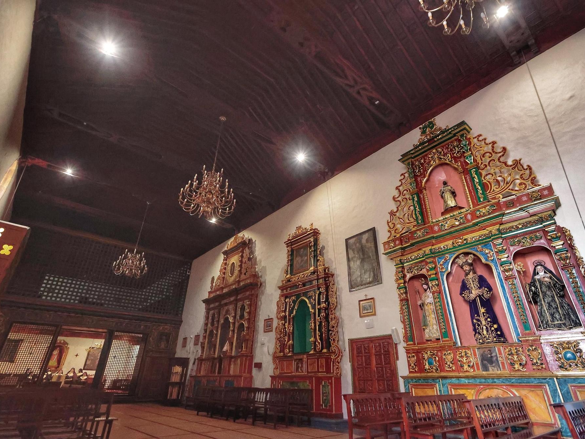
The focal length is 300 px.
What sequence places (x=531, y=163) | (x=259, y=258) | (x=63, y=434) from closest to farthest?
(x=63, y=434)
(x=531, y=163)
(x=259, y=258)

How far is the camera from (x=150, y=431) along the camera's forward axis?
5.15m

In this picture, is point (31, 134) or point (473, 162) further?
point (31, 134)

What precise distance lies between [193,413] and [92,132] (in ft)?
26.9

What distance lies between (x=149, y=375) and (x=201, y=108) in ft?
34.6

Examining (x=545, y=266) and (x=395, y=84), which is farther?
(x=395, y=84)

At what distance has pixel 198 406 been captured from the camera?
8523mm

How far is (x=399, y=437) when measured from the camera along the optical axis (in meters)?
4.57

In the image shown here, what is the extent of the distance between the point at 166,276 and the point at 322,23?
41.6 ft

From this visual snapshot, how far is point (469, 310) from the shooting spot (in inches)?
198

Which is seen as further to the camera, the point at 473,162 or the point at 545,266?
the point at 473,162

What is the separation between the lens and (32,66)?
6.94m

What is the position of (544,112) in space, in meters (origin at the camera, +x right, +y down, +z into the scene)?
(4.37, -1.85, 5.06)

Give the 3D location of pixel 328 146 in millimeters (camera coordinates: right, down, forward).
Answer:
(1034, -2072, 8560)

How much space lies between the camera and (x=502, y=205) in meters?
4.94

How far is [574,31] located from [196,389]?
44.4 ft

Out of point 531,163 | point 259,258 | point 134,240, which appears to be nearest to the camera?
point 531,163

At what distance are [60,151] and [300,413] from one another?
9925 millimetres

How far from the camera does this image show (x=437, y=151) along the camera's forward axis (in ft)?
20.5

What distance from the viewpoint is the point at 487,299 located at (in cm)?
488

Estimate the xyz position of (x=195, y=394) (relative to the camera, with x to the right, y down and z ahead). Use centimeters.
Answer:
(-331, 601, 1066)

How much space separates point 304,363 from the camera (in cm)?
735

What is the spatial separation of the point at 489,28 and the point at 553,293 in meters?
4.84
